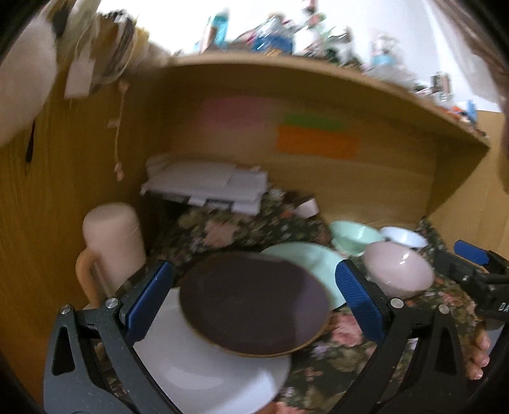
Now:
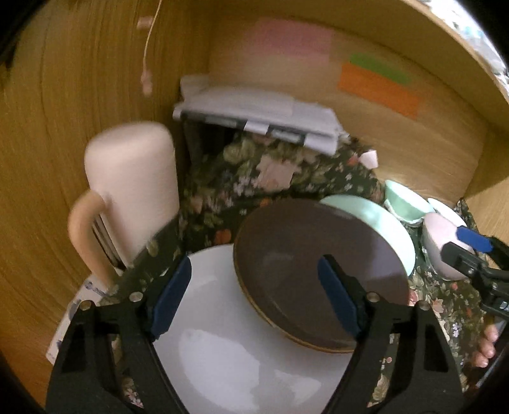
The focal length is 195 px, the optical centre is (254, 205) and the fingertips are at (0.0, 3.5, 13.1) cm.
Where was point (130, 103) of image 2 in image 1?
[108, 188]
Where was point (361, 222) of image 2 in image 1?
[292, 265]
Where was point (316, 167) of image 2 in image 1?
[251, 225]
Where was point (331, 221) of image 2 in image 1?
[261, 267]
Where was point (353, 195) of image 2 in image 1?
[295, 241]
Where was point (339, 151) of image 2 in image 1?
[272, 208]
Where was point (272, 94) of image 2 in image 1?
[216, 167]
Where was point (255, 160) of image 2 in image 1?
[202, 224]
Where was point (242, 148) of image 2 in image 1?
[191, 216]
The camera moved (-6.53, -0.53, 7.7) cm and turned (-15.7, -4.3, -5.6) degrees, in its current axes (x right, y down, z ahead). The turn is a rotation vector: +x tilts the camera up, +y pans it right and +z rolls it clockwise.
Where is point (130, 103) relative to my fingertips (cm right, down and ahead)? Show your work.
In image 1: (108, 188)
Lens distortion: too large to triangulate
Depth by eye ≈ 15.2 cm
Right of the camera ≈ -12.8 cm
Down from the camera ≈ -10.5 cm
Offset = (right, down, depth) − fingertips = (-12.8, -10.5, 15.2) − (0.0, 3.5, 13.1) = (-12.8, -14.0, 2.1) cm
Is that point where the fingertips would close? no
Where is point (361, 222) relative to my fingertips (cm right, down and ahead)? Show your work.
In image 1: (292, 265)
Lens distortion: too large to triangulate
Depth by eye ≈ 23.6 cm
Right of the camera ≈ 14.7 cm
Down from the camera ≈ 2.3 cm
Offset = (right, down, depth) − fingertips = (14.7, 2.3, 23.6) − (0.0, 3.5, 13.1) = (14.7, -1.2, 10.5) cm
Is that point where the fingertips would close? no
